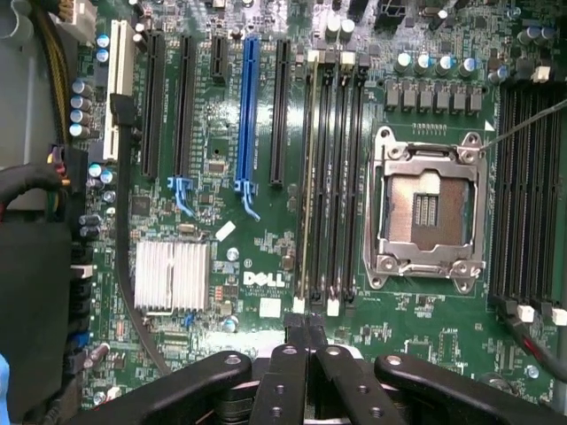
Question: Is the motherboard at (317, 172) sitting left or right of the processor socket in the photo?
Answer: Left

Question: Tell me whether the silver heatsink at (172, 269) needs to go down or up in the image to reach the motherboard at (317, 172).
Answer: Up

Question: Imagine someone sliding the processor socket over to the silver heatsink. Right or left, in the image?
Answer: Left

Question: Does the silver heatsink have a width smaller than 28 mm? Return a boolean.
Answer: False

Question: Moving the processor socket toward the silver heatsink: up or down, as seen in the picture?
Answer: Down

